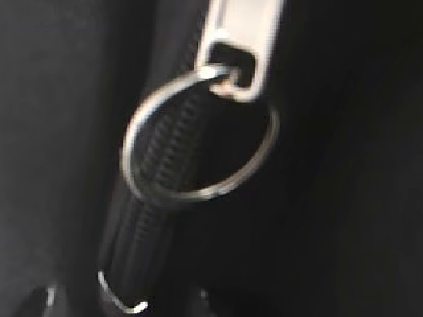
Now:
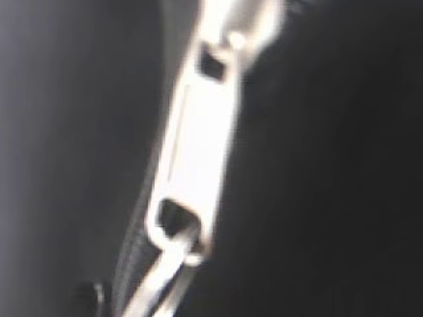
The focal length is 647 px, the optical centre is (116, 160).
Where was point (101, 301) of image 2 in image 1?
on the gripper
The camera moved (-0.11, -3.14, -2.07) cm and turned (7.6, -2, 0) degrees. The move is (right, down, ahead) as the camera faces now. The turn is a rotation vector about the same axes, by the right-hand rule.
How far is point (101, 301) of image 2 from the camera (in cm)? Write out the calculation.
Match in image 1: it moves with the camera, so can't triangulate
Depth by eye ~ 10.8 cm
